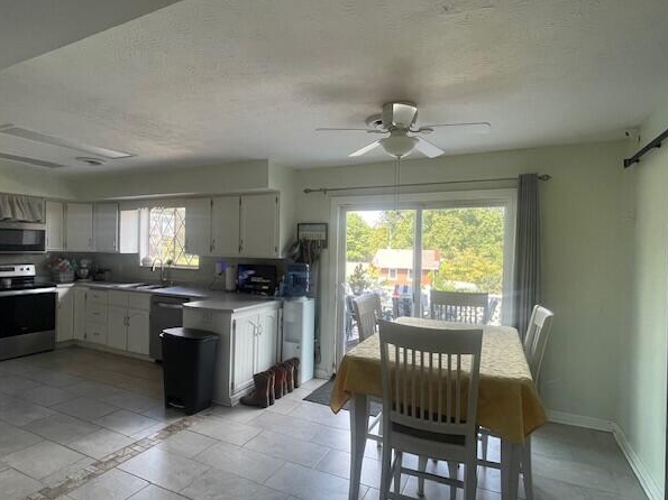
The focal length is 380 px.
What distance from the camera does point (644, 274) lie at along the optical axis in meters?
2.61

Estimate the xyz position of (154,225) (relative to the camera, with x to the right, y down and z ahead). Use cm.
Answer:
(-258, -34, 536)

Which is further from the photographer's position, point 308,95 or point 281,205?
point 281,205

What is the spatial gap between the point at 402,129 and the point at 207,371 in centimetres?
257

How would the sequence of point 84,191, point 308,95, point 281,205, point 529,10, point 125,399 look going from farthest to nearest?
point 84,191 → point 281,205 → point 125,399 → point 308,95 → point 529,10

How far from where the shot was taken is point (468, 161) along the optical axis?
3.59 metres

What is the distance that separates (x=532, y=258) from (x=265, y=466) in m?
2.65

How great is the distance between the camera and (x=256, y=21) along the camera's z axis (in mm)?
1521

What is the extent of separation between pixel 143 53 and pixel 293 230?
270cm

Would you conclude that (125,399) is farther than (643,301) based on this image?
Yes

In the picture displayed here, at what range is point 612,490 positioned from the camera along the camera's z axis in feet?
7.64

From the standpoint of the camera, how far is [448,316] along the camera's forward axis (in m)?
3.34

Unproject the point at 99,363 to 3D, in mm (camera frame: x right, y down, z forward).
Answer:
(-2821, 1371, 4468)

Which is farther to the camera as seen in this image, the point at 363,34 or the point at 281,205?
the point at 281,205

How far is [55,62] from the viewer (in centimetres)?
189

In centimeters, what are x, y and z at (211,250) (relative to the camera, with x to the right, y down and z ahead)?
(-147, 1, 448)

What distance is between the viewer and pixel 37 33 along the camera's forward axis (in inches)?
53.1

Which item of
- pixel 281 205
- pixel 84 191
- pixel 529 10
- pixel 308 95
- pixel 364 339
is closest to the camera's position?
pixel 529 10

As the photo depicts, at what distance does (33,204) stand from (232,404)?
3.91m

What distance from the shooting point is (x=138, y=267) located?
17.8 ft

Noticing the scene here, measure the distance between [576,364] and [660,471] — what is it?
1063 mm

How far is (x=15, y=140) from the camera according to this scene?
334 centimetres

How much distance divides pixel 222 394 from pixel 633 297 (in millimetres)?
3442
